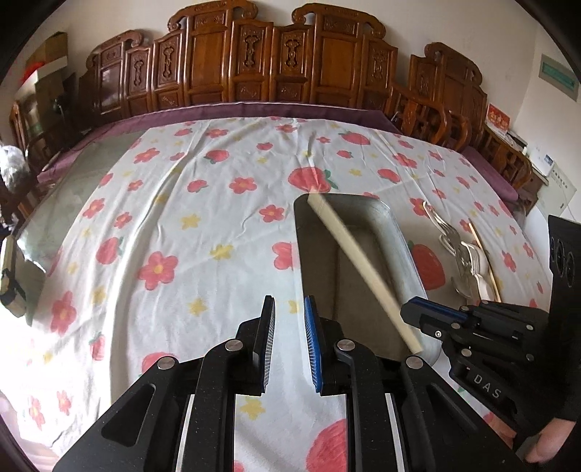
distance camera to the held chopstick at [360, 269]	10.1 in.
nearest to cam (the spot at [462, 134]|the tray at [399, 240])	The tray at [399, 240].
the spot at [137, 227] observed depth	10.8 in.
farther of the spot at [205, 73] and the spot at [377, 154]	The spot at [205, 73].
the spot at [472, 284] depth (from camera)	9.9 in.
